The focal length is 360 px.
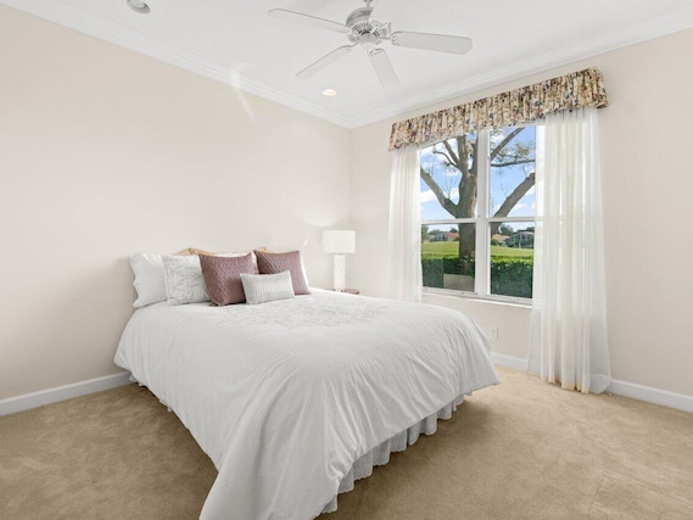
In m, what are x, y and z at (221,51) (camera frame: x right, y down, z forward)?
(-1.06, -1.77, 3.09)

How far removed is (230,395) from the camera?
1.58 meters

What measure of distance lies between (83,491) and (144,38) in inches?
122

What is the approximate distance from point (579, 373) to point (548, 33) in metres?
2.66

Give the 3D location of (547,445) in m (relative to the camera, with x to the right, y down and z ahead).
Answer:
(1.16, 1.06, 2.07)

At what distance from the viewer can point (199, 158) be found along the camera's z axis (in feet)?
10.8

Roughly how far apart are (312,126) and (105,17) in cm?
213

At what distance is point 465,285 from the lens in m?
3.82

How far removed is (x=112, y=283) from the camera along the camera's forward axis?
2.84m

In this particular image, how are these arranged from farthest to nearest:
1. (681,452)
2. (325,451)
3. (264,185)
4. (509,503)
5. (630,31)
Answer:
(264,185), (630,31), (681,452), (509,503), (325,451)

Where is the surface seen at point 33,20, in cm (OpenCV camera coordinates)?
(-210, -161, 246)

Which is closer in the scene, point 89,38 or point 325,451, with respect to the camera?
point 325,451

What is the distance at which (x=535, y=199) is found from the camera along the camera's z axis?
3168 millimetres

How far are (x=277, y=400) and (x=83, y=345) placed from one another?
214 centimetres

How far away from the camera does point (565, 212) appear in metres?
2.92

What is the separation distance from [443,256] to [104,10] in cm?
358

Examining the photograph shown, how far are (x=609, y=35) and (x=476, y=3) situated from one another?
47.2 inches

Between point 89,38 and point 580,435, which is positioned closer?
point 580,435

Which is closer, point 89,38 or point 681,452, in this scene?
point 681,452

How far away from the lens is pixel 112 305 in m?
2.85

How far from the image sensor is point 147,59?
2.98m

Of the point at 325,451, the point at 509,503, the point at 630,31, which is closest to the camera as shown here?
the point at 325,451

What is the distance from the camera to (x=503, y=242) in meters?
3.55
